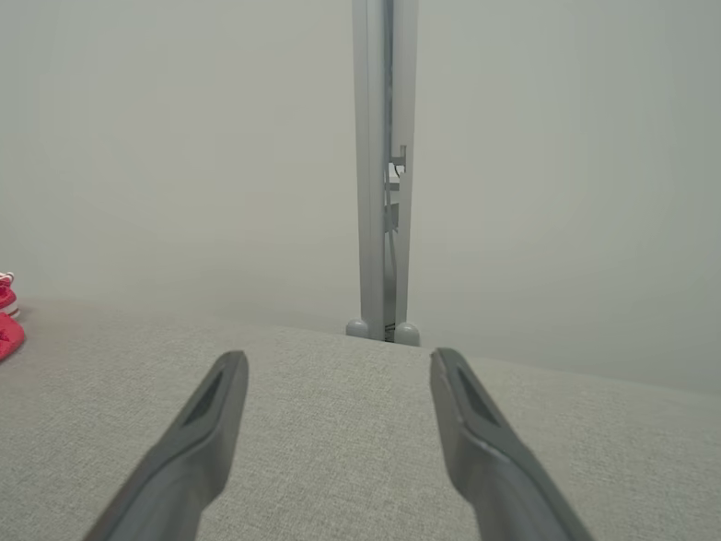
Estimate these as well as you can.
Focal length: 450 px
(1) I want to know how far the spot at pixel (154, 339) is from the camera. Report lengths in centimetres.
Solution: 41.3
(2) Could you work out the distance between the spot at pixel (264, 162) and the spot at pixel (208, 124) in centimetres?
Solution: 10.6
(3) How far from the spot at pixel (652, 217) is the spot at pixel (354, 23) in centimetres?
Solution: 42.0
(4) From the camera, how far is the spot at pixel (208, 124) in centimetres?
Solution: 69.8
(5) Checking: how far is the spot at pixel (288, 75) from my camera right now in centimetres?
Solution: 63.4
(6) How far off is the spot at pixel (652, 217) from whoever took this picture in centimetres?
Solution: 54.6
(7) Is distance camera to the spot at pixel (264, 162) smaller than 50 centimeters? True or false?
Solution: false
(8) Tell me the distance between the camera and the spot at pixel (523, 5). Report lengths in centimetres.
Solution: 53.4
